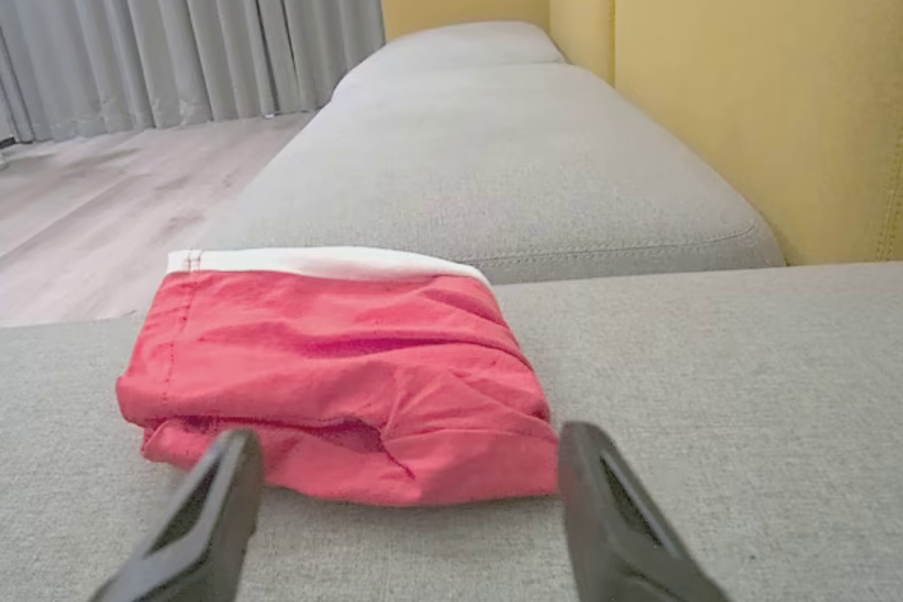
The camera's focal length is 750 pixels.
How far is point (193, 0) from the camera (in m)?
3.414
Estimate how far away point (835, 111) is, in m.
0.585
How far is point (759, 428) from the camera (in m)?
0.291
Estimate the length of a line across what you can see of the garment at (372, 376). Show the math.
True span ≈ 15.2 cm
Endpoints: (123, 376), (534, 376)
Apparent span = 534 - 123 = 411 px
